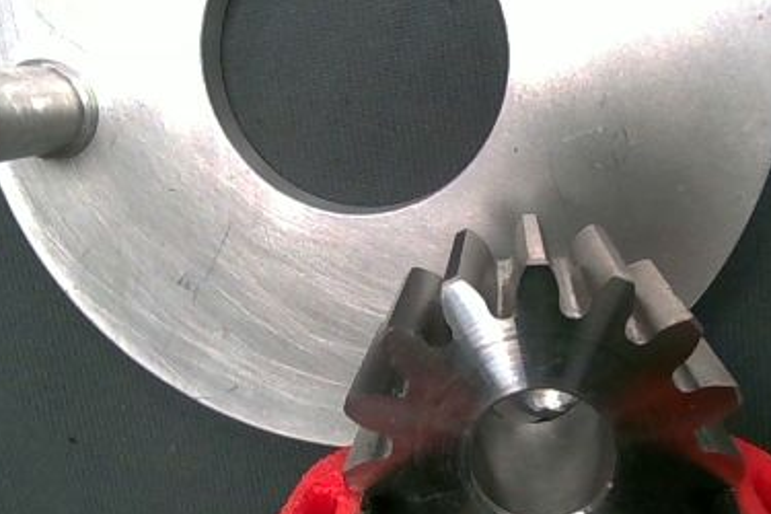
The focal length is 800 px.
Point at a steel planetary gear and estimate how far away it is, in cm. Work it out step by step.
Pixel: (517, 375)
Edges: (429, 509), (694, 317)
Apparent size = √((694 - 429)² + (509 - 317)²) = 327 px
Real size ≈ 3.4 cm
Depth = focal length × real size / apparent size = 800 × 3.4 / 327 = 8.3 cm
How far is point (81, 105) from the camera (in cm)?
12.6
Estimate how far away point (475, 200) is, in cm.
12.6
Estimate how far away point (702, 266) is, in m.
0.12
